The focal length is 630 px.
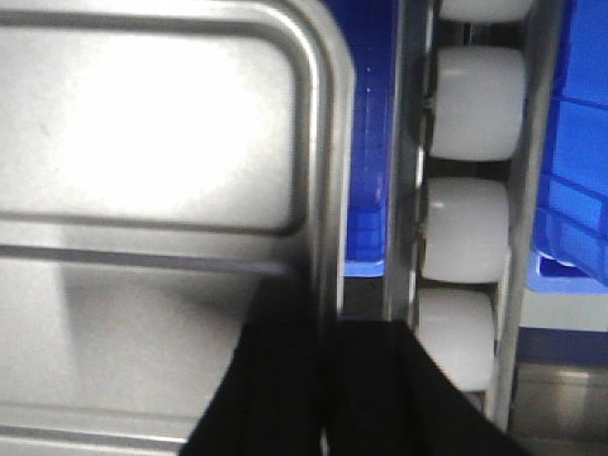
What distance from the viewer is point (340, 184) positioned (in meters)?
0.11

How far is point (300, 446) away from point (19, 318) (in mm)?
89

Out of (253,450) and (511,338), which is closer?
(253,450)

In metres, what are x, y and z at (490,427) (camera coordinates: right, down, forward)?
(0.024, 0.026, 0.081)

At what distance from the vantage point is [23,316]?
141 mm

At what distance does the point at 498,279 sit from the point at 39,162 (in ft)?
0.43

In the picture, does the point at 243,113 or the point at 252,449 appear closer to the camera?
the point at 252,449

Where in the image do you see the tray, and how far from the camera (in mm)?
(103, 117), 117 mm

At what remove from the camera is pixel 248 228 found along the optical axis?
0.12m

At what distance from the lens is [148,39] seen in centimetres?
11.0

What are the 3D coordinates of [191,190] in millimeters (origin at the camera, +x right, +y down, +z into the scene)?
(-22, -7, 121)

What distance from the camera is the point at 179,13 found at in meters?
0.11

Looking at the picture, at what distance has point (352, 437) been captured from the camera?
84 mm

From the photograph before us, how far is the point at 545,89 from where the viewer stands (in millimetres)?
172

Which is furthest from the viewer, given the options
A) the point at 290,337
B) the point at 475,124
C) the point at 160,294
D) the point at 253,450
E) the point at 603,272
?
the point at 603,272

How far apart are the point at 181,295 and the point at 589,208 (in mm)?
417

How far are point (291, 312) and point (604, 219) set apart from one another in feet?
1.26

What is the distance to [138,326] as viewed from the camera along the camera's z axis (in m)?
0.14
